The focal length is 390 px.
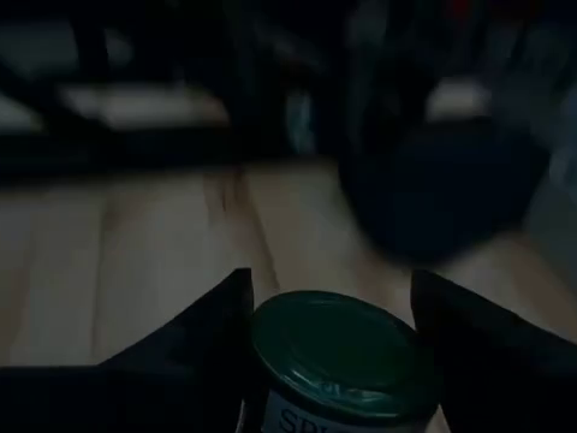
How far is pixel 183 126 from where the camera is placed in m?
0.424

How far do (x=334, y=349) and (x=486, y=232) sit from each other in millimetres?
345

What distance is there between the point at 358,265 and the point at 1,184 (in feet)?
1.086

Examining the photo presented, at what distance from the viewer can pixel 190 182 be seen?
39.1 centimetres

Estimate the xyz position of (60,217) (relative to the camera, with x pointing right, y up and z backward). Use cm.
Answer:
(-19.6, -0.1, -34.3)

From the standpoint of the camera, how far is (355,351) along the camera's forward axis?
0.262ft

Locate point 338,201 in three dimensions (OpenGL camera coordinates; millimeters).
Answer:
(50, 15, -391)

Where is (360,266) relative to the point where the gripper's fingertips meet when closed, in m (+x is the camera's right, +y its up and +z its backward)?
(0.047, -0.024, -0.224)

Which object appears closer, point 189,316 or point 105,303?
point 189,316

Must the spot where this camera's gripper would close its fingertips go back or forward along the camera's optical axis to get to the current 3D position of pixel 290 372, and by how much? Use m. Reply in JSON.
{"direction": "back", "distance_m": 0.036}

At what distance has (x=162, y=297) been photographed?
0.295 m

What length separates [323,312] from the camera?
0.090 metres

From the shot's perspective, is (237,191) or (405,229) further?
(237,191)

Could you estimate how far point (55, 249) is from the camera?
12.48 inches

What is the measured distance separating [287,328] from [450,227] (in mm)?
304

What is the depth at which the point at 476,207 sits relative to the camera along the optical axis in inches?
14.41

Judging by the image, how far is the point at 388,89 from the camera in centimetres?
23.1

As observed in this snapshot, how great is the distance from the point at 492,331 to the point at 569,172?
345mm

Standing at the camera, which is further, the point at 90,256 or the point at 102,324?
the point at 90,256

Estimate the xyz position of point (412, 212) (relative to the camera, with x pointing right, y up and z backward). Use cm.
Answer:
(11.4, 0.4, -35.6)

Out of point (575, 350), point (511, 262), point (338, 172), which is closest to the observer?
point (575, 350)

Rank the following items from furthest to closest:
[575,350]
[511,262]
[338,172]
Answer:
[338,172], [511,262], [575,350]

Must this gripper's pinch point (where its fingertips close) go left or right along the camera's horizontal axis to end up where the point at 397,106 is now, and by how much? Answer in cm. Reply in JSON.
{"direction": "right", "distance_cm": 5.1}

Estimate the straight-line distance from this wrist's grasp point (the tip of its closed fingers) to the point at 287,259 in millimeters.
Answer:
224

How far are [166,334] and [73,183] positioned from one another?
0.358 meters

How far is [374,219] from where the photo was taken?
1.164 ft
